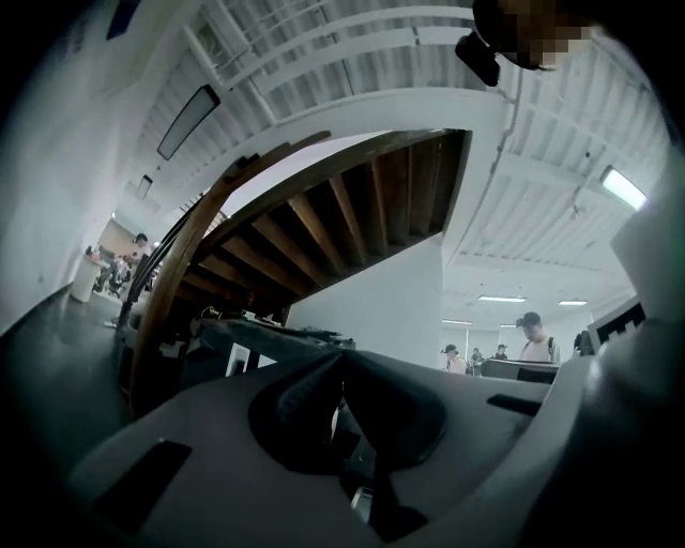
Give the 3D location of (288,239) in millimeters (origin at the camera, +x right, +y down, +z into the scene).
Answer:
(-468, -257, 1336)

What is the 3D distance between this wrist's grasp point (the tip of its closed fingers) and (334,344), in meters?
0.695

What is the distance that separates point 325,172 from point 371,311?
4.953ft

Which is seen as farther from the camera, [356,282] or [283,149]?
[356,282]

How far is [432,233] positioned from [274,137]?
6.826 feet

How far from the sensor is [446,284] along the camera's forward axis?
3559 mm

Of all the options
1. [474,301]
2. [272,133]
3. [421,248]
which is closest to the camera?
[272,133]

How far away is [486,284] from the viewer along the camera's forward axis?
2.996 m

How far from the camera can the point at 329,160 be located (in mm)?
965

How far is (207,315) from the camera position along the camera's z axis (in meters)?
1.277

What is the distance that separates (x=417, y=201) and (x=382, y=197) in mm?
447

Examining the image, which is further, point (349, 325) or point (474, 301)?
point (474, 301)

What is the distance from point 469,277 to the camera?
2.974 m

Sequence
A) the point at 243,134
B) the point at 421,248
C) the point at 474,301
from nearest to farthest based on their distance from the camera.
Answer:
the point at 243,134
the point at 421,248
the point at 474,301

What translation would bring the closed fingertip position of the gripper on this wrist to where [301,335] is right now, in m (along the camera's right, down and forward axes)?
(-0.196, 0.245, 0.577)

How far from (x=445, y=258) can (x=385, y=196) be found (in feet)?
5.269

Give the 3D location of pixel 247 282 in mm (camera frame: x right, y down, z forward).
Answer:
(-971, 132, 1513)

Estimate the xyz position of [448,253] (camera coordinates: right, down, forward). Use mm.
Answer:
(1573, -238, 2161)

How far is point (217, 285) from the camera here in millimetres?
1430

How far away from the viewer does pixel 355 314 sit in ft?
6.189

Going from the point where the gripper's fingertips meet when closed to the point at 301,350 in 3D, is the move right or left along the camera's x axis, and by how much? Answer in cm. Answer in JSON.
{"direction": "left", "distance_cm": 16.4}

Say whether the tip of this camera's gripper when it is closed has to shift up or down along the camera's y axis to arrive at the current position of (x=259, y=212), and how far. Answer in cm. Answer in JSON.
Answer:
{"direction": "up", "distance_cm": 42.2}

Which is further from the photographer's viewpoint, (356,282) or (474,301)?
(474,301)

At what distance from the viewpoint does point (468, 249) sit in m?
2.354

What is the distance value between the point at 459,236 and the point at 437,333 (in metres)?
1.226

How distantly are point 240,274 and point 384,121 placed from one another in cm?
177.5

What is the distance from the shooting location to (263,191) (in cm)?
120.4
